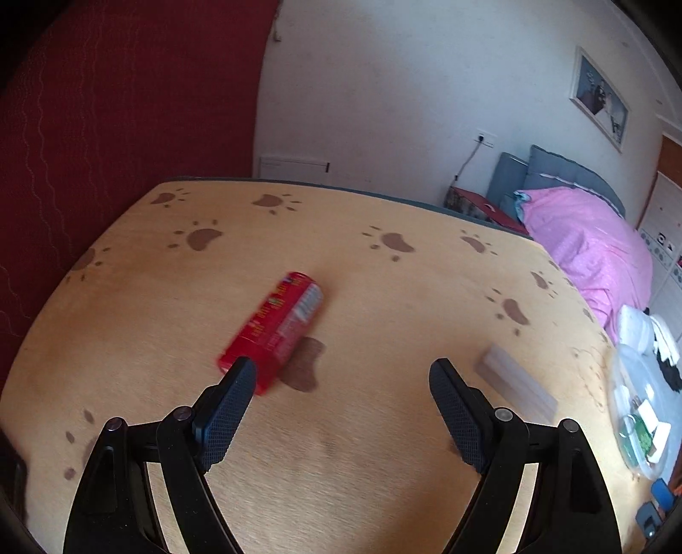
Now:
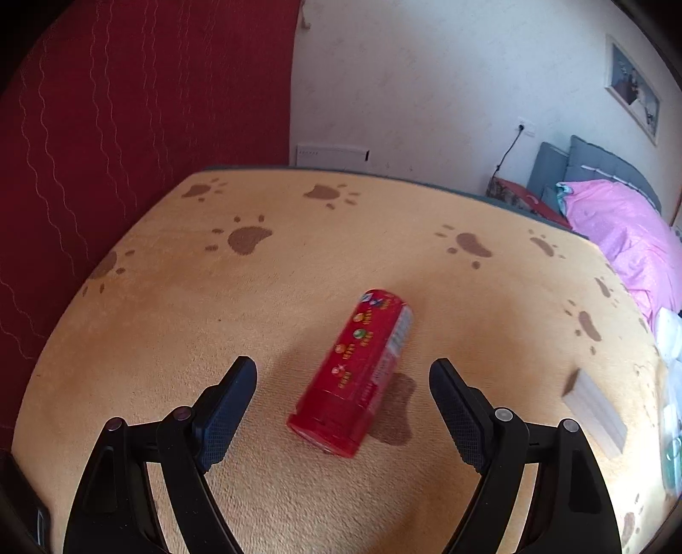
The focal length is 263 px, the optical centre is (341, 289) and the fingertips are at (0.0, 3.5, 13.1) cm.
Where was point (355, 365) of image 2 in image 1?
[268, 322]
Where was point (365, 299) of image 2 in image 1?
[284, 279]
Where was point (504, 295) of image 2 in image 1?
[420, 282]
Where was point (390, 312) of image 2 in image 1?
[300, 287]
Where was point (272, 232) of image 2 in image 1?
[223, 233]
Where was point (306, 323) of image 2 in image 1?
[241, 299]
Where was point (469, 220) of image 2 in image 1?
[398, 222]
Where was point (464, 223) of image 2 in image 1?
[392, 225]
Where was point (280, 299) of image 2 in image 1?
[224, 282]
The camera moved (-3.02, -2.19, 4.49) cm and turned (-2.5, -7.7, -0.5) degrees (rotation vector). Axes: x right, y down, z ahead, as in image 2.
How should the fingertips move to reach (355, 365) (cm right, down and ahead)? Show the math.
In image 1: (268, 322)
Lens distortion: small
Without the rotation = (268, 322) rotated by (2.5, 7.7, 0.5) degrees = (305, 309)
Shift in y = 309 − 365 = -56 px
Pixels from centre = 309 − 289 = 20 px
Depth = (focal length × move down − pixels from centre × move ahead) ÷ shift = (263 × (-2.19) − 20 × 4.49) ÷ (-56) = (-575.97 − 89.8) ÷ (-56) = -665.77 ÷ (-56) = 11.9 cm
Right of the camera ≈ 0.7 cm
Down from the camera ≈ 3.6 cm
From the fingertips = (right, down, depth) − fingertips = (0.7, 3.6, 11.9) − (0.0, 3.5, 13.1) = (0.7, 0.1, -1.2) cm
If I closed now, would that point be between the fingertips? yes
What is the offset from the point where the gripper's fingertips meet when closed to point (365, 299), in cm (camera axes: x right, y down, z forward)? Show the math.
In image 1: (284, 279)
Lens distortion: small
Without the rotation = (284, 279) rotated by (2.5, 7.7, 0.5) degrees = (320, 267)
Shift in x = 320 − 365 = -45 px
Pixels from centre = 320 − 341 = -21 px
Depth = (focal length × move right − pixels from centre × move ahead) ÷ shift = (263 × (-3.02) − (-21) × 4.49) ÷ (-45) = (-794.26 − (-94.29)) ÷ (-45) = -699.97 ÷ (-45) = 15.6 cm
Right of the camera = (x − centre x) × depth ÷ focal length = (365 − 341) × 15.6 ÷ 263 = 1.4 cm
Down from the camera = (y − centre y) × depth ÷ focal length = (299 − 289) × 15.6 ÷ 263 = 0.6 cm
From the fingertips = (right, down, depth) − fingertips = (1.4, 0.6, 15.6) − (0.0, 3.5, 13.1) = (1.4, -2.9, 2.5) cm
If I closed now, would that point be between the fingertips? no
